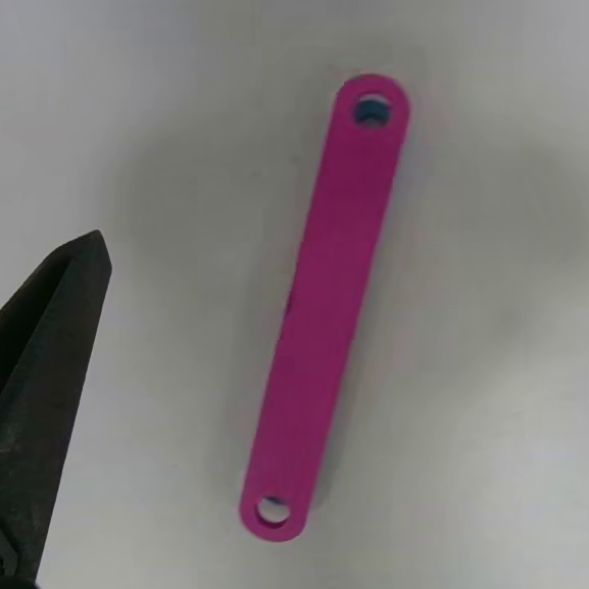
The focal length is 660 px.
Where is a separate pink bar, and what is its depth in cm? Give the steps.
Position in the image: (361, 148)
Opposite edges: (265, 538), (380, 75)
Size in pixels = sqrt((380 - 265)**2 + (538 - 75)**2) = 477 px
Real size ~ 13.1 cm
Distance from the camera = focal length * real size / size in pixels = 660 * 13.1 / 477 = 18.1 cm
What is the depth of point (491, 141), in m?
0.178
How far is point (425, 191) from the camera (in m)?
0.182
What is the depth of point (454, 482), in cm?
19.0
